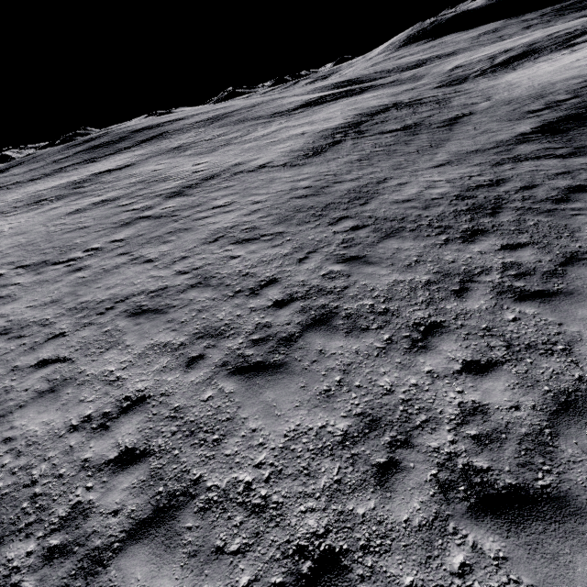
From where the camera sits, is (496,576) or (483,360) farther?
(483,360)

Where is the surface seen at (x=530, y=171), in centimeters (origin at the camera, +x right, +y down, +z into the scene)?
(856, -439, 1059)

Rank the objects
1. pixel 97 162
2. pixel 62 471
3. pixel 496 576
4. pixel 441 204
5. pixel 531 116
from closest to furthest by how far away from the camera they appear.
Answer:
pixel 496 576 < pixel 62 471 < pixel 441 204 < pixel 531 116 < pixel 97 162

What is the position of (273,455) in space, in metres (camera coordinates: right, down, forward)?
(-0.29, 2.38, 4.32)

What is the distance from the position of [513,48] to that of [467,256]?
142ft

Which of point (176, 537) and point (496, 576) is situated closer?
point (496, 576)

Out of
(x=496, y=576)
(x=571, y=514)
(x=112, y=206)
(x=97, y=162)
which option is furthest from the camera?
(x=97, y=162)

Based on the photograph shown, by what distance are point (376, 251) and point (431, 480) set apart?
569 centimetres

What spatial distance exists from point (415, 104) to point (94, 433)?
2953 cm

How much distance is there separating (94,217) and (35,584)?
18.4 metres

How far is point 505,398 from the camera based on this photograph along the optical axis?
171 inches

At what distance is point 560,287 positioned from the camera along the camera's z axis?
5891mm

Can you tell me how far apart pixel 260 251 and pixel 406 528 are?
769cm

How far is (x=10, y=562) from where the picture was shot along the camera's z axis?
12.5 ft

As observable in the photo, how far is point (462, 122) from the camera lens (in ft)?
57.2

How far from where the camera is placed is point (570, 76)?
1841 cm

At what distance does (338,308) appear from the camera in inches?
259

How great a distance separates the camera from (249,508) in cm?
383

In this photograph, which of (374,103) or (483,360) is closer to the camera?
(483,360)

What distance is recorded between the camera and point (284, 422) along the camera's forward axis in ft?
15.4

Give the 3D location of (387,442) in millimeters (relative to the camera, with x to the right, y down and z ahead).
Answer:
(1336, 2119, 4172)

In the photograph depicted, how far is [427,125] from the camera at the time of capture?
18.4 metres

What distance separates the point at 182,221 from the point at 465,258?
1150 centimetres
